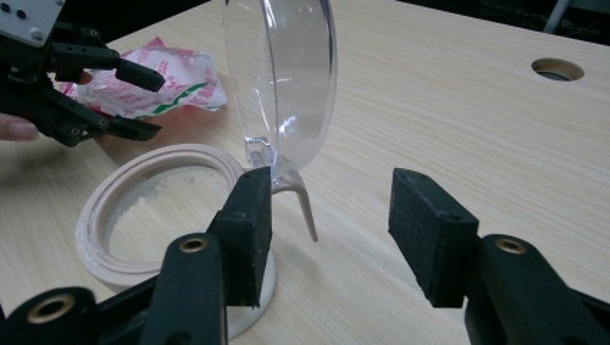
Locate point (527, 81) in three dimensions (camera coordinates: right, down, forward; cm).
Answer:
(24.2, -9.9, 33.7)

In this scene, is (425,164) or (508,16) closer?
(425,164)

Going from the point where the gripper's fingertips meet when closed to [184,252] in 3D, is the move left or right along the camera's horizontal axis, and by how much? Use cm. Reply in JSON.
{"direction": "left", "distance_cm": 3.4}

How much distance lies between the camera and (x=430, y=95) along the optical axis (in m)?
0.334

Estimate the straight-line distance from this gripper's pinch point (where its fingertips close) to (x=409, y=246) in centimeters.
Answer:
3.5

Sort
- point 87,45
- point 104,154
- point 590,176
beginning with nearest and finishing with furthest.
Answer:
point 590,176 → point 87,45 → point 104,154

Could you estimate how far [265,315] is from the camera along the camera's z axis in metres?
0.196

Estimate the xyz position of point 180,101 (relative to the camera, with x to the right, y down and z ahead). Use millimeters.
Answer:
(-125, -72, 315)

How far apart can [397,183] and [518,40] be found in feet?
1.394

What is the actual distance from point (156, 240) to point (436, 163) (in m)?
0.238

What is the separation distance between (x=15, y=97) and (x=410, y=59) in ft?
1.265

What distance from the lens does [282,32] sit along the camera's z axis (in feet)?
0.288

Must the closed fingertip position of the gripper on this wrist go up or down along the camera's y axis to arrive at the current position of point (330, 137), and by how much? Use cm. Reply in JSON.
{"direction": "up", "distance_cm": 4.0}

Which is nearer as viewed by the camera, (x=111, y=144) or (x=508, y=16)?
(x=111, y=144)

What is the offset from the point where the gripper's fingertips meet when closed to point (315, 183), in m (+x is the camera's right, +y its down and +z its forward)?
(0.001, 0.003, 0.152)

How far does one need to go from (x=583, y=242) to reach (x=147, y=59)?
424 millimetres

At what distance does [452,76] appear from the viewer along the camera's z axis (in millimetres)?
354

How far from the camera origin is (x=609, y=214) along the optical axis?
0.734 ft

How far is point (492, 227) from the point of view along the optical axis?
22.4 cm

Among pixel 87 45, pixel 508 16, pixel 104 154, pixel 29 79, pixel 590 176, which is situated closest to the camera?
pixel 29 79

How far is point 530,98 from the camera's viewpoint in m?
0.319

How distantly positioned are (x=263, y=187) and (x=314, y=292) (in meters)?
0.138

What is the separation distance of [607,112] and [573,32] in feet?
5.020

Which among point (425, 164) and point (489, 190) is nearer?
point (489, 190)

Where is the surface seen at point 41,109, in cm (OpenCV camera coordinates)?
(-19.6, -4.6, 23.0)

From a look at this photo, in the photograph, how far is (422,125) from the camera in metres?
0.303

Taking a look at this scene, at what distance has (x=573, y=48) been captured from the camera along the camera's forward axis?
14.76 inches
